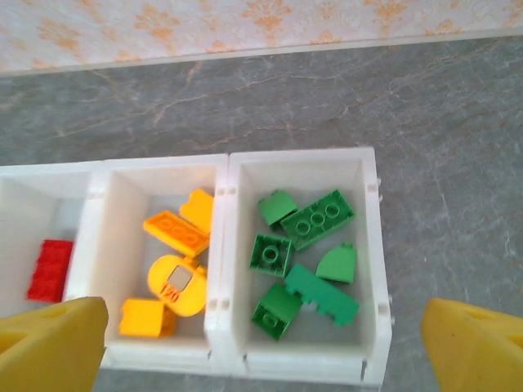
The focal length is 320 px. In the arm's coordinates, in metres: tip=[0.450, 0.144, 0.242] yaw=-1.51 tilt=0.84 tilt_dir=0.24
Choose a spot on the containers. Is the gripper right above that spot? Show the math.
Containers: pixel (222, 246)
Where the gripper would land: (312, 315)
Gap right in the image ~ -0.062 m
Gap up in the image ~ 0.050 m
Image right, in the arm's axes = (cos(yaw), sin(yaw)) = (cos(-1.51), sin(-1.51)) = (0.061, -0.998)
Image up, in the arm's axes = (-sin(yaw), cos(yaw)) = (0.998, 0.061)
Move = gap right * image right + gap up * image up = -0.062 * (0.061, -0.998) + 0.050 * (0.998, 0.061) = (0.046, 0.065) m
New position = tip + move = (0.450, 0.144) + (0.046, 0.065) = (0.496, 0.209) m
Length of the move = sqrt(0.046**2 + 0.065**2) = 0.080 m
Lined up (within 0.02 m)? 0.080 >= 0.02, so no
